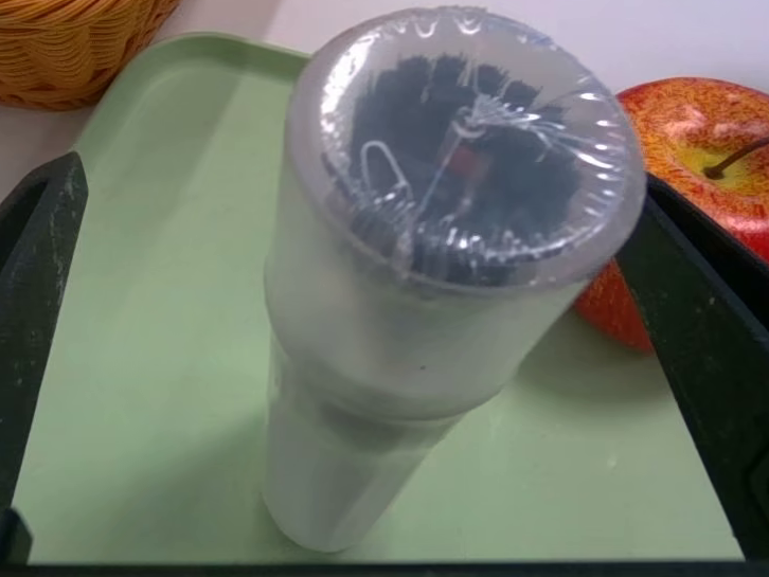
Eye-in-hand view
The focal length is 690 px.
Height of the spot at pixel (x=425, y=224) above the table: 15.1 cm
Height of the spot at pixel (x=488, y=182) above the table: 15.1 cm
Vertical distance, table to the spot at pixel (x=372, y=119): 15.1 cm
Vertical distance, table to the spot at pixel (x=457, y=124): 15.1 cm
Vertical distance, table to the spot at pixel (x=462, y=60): 15.2 cm
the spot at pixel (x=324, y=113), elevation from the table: 15.1 cm
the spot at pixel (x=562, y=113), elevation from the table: 15.1 cm
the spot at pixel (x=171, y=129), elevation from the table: 0.0 cm
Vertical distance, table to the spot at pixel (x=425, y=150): 15.1 cm
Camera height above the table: 20.8 cm
